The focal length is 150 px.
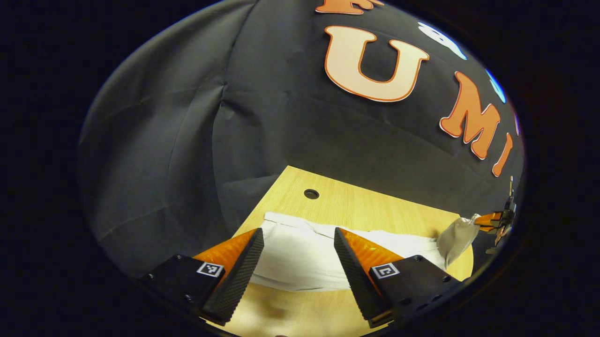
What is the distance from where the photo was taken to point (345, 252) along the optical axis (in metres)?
0.10

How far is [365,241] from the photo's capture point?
10.6 cm

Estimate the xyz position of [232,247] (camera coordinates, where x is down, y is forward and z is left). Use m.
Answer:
(0.069, 0.096, 0.053)

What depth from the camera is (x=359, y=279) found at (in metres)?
0.06

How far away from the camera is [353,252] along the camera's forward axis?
93 mm

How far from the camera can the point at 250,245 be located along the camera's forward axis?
0.344 feet

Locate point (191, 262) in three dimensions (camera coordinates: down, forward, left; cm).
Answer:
(6.5, 5.8, 6.8)

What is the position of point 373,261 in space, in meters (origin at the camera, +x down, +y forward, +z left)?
(0.071, 0.076, -0.051)

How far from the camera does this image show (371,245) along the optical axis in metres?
0.10

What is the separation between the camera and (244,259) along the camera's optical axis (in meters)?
0.09

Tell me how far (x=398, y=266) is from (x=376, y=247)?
0.04 metres

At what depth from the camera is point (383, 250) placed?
0.288 feet

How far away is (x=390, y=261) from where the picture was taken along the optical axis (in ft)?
0.23
